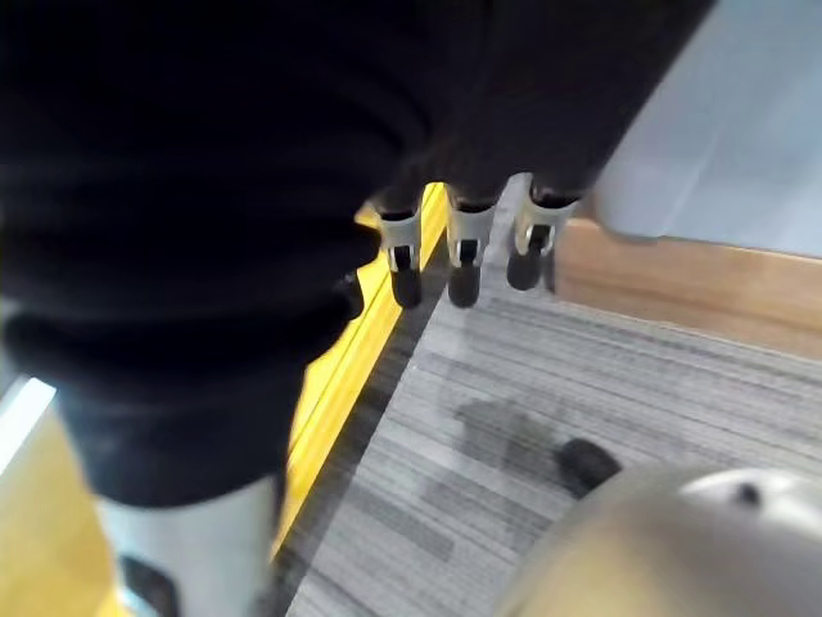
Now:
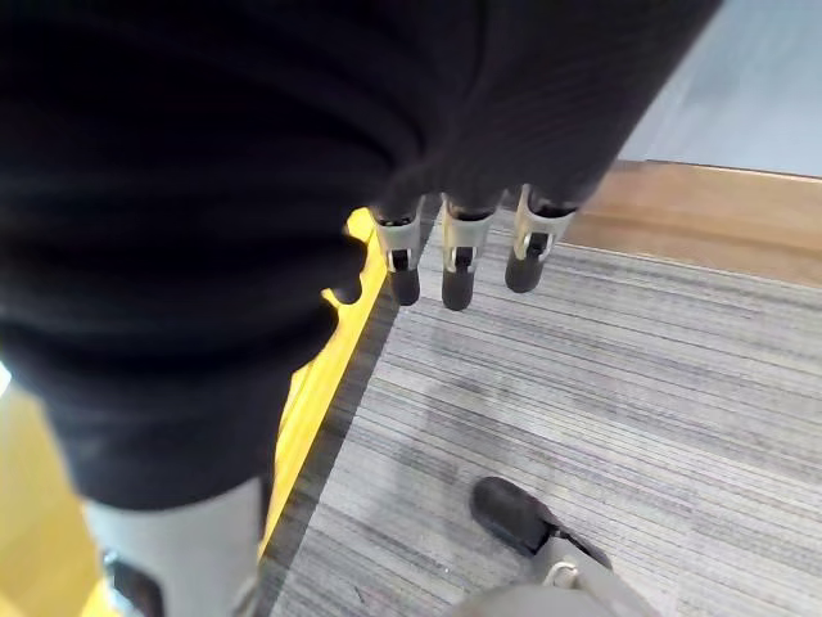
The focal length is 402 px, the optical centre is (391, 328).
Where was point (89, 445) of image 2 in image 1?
on the gripper
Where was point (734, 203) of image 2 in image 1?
[757, 281]
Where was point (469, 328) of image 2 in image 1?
[479, 387]
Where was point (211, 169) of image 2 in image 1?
on the gripper
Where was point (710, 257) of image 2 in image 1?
[740, 332]
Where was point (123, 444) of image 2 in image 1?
on the gripper
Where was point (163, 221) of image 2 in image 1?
on the gripper
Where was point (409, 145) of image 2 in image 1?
on the gripper
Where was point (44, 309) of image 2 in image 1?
on the gripper
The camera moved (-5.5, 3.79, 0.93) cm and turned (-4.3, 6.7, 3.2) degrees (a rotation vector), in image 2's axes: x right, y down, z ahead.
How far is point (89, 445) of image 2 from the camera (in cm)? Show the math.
In image 1: it moves with the camera, so can't triangulate
Depth ≈ 6.3 cm
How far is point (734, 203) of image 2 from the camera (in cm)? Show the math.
In image 1: (757, 281)
Lens distortion: small
Corrected for the turn = (757, 281) rotated by (4.3, -6.7, -3.2) degrees = (679, 238)
Disparity in x = 679 - 734 = -55 px
Pixels from centre = 679 - 391 = 288 px
Depth = (focal length · move right - pixels from centre · move ahead) / disparity = (402 · (-5.5) - 288 · 0.93) / (-55) = (-2211 - 267.84) / (-55) = -2478.84 / (-55) = 45.1 cm
